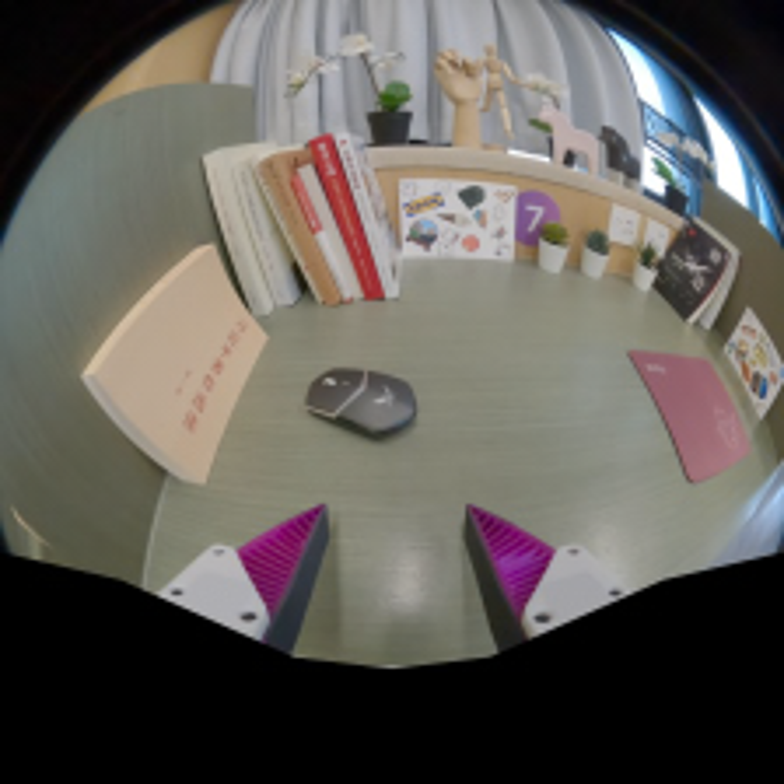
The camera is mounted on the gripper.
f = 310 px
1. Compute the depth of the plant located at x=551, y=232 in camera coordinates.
I'd say 44.4 cm.
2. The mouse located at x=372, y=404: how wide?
That'd be about 5.3 cm.
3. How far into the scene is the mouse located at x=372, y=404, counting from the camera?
It's about 25.8 cm away.
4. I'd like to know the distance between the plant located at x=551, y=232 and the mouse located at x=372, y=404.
That's roughly 46.4 cm.
